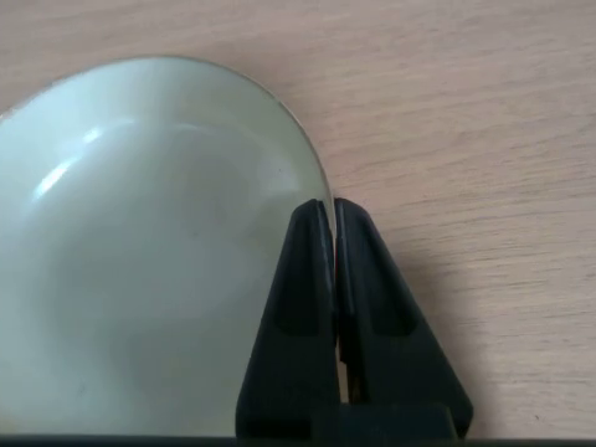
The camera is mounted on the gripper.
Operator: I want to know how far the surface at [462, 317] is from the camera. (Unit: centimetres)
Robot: 13.9 centimetres
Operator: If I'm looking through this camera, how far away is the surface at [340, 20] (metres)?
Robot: 0.195 metres
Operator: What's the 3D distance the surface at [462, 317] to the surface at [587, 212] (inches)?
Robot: 2.4 inches
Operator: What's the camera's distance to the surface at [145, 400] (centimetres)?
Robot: 14.9 centimetres
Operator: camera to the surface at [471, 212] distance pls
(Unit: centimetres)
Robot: 15.5 centimetres
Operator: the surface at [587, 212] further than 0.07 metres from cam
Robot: yes
